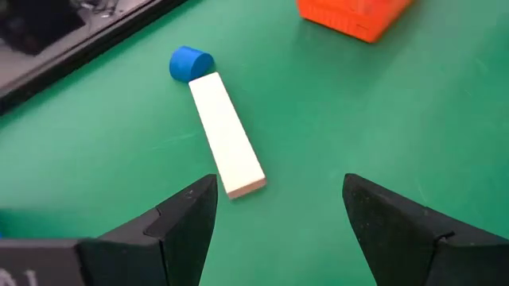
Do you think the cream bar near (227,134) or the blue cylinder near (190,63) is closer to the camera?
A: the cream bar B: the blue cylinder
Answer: A
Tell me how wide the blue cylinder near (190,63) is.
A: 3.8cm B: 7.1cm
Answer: A
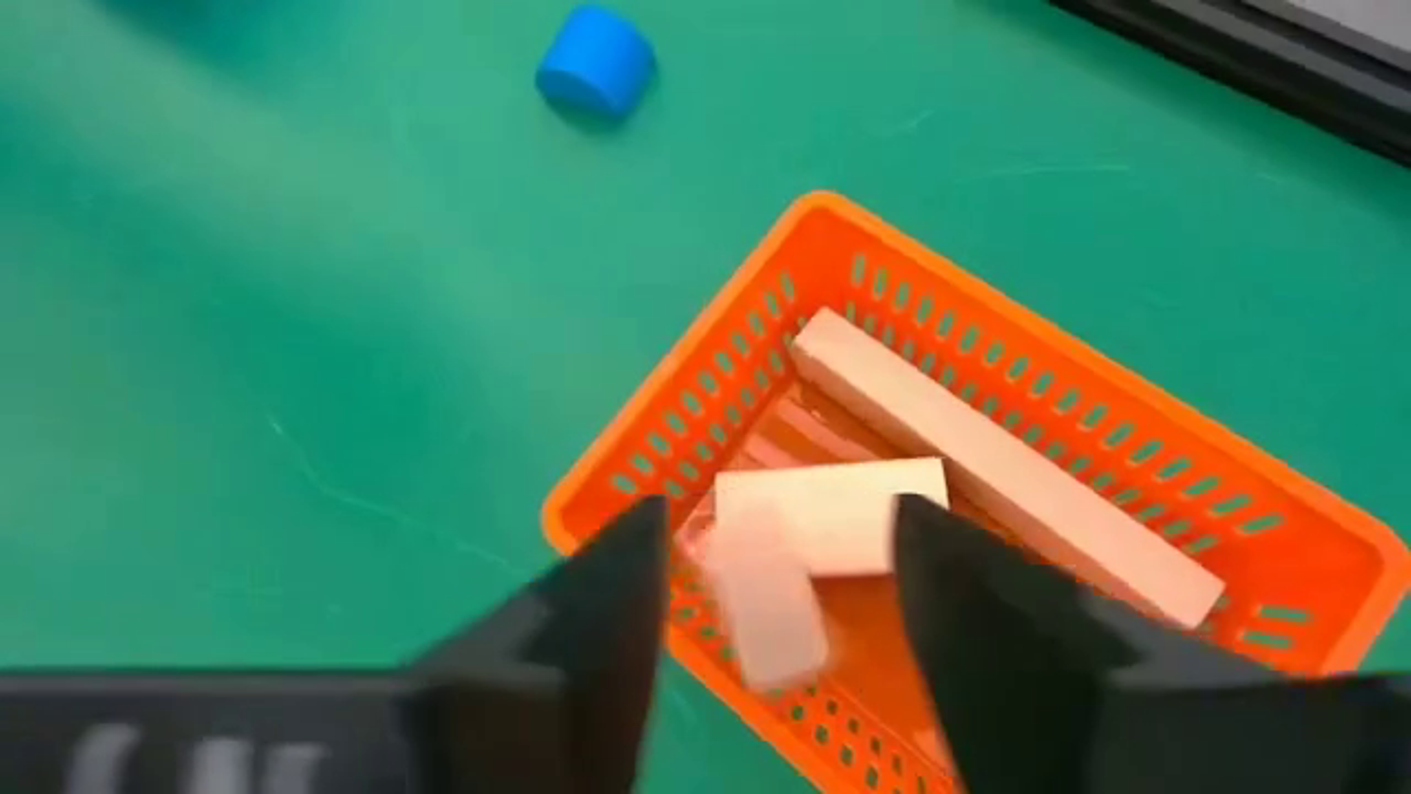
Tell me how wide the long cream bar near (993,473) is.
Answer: 2.0cm.
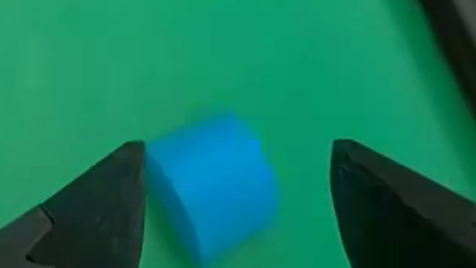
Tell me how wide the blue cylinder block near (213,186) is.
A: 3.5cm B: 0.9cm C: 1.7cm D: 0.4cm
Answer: A
